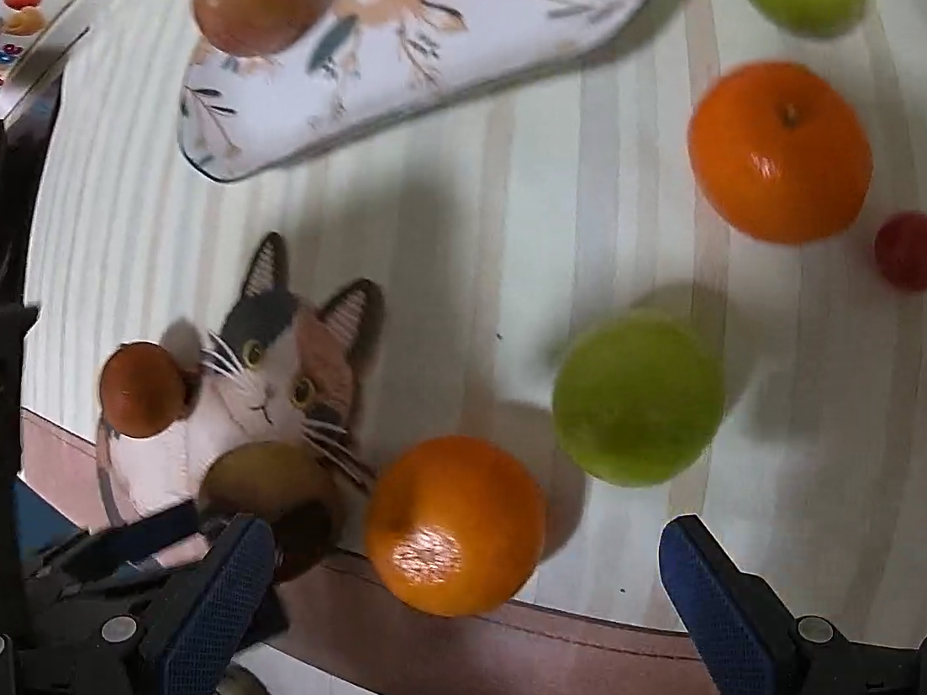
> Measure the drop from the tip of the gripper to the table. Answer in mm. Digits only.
72
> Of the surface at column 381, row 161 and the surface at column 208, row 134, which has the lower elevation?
surface at column 381, row 161
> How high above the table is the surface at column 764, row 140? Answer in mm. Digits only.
43
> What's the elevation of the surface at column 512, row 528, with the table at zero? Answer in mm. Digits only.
37
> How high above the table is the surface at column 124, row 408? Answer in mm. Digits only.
45
